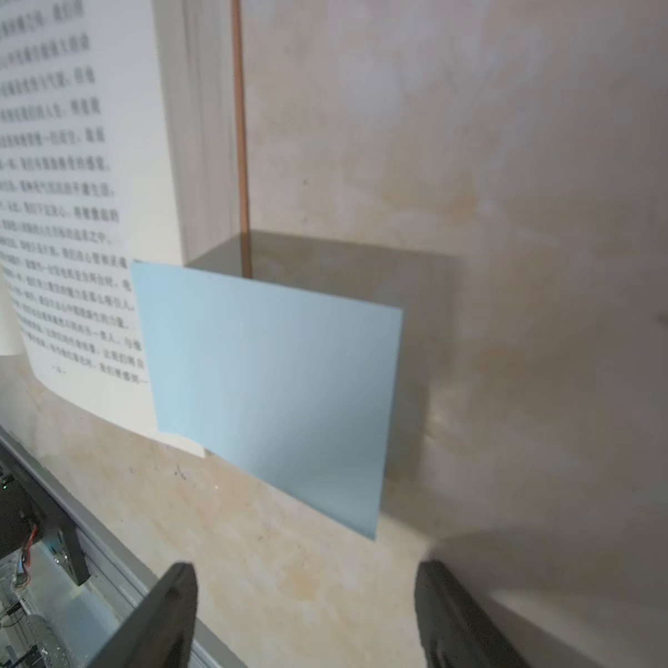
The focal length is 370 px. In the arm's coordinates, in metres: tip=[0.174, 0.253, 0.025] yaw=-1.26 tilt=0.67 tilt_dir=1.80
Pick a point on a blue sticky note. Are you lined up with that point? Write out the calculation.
Blue sticky note: at (269, 394)
Spot straight below the gripper: (351, 533)
Offset right in the image: about -0.015 m
Offset up in the image: about 0.042 m
Image right, in the arm's axes = (cos(yaw), sin(yaw)) = (cos(-1.26), sin(-1.26)) = (0.306, -0.952)
Image up, in the arm's axes = (-sin(yaw), cos(yaw)) = (0.952, 0.306)
Move = offset right * image right + offset up * image up = -0.015 * (0.306, -0.952) + 0.042 * (0.952, 0.306) = (0.035, 0.027) m
New position = tip + move = (0.174, 0.253) + (0.035, 0.027) = (0.209, 0.280) m
Distance to move = sqrt(0.035^2 + 0.027^2) = 0.044 m
Lined up (within 0.02 m)? 0.044 >= 0.02, so no
